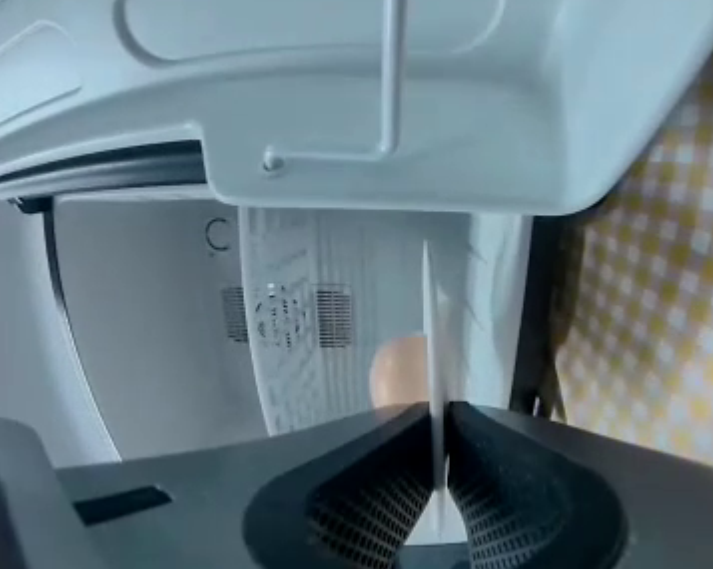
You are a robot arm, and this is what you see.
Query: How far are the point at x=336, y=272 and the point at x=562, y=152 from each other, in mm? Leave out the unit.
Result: 371
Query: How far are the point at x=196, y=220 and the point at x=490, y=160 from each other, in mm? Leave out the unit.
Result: 449
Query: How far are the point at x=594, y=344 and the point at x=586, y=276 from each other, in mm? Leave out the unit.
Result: 49
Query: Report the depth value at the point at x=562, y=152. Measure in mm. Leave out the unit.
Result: 76
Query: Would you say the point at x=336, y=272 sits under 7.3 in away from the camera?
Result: No
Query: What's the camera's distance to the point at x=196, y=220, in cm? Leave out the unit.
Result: 43.4
